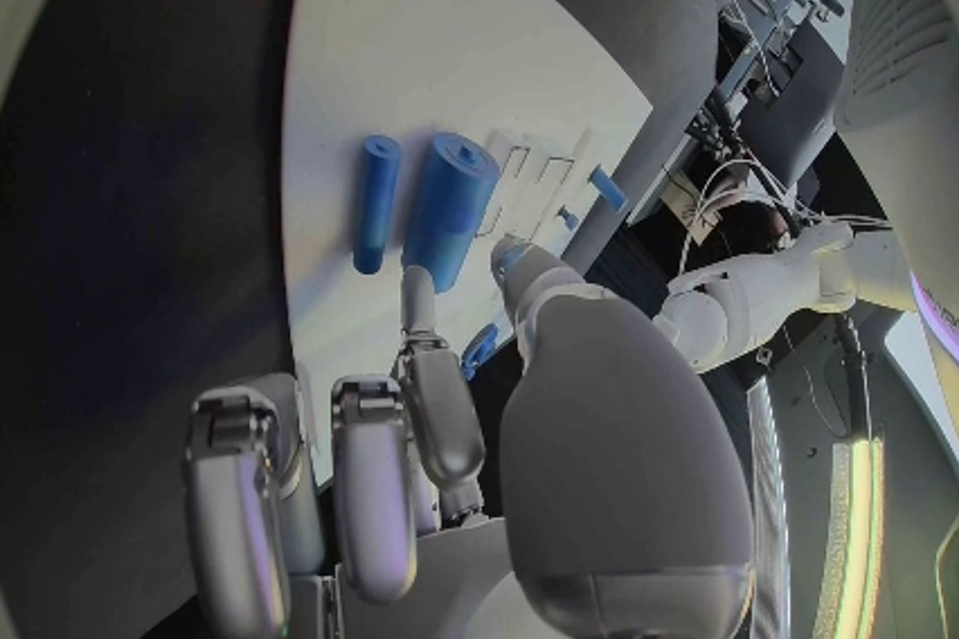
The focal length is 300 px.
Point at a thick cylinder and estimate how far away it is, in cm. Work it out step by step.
Location: (449, 210)
Edge pixels: (415, 200), (478, 225)
Apparent size = √((478 − 415)² + (225 − 200)²) = 68 px
Physical size ≈ 3.0 cm
Distance = focal length × physical size ÷ apparent size = 300 × 3.0 ÷ 68 = 13.2 cm
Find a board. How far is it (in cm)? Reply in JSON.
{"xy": [388, 34], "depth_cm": 7.7}
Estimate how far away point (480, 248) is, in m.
0.232
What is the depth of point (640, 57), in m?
0.199
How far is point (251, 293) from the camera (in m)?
0.106
